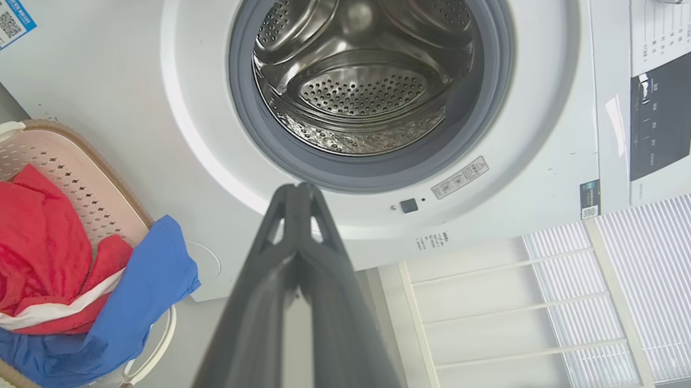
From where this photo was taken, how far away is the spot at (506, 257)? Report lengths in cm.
Its depth is about 199.3 cm.
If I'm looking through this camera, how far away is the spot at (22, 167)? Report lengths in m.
Close to 0.414 m.
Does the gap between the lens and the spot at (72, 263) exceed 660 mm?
No.
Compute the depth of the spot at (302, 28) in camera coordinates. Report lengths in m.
0.764 m.
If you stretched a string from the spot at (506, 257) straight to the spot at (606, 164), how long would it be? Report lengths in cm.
160.7 cm or so.
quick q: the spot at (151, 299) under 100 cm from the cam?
Yes.
